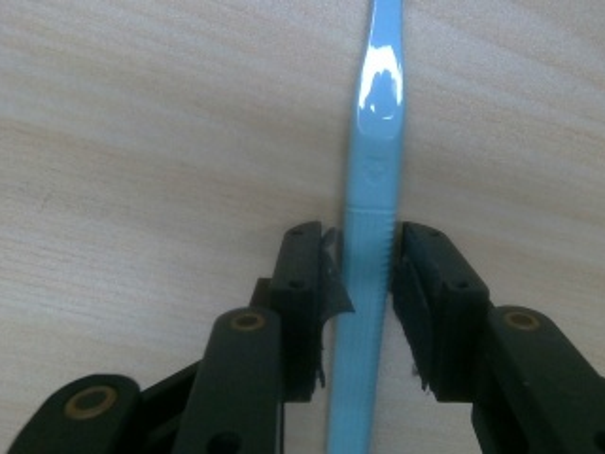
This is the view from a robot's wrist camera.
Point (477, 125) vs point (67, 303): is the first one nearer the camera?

Yep.

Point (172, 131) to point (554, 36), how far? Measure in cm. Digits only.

10.4

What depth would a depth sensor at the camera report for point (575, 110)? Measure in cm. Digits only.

10.7

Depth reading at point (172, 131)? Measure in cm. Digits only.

11.4

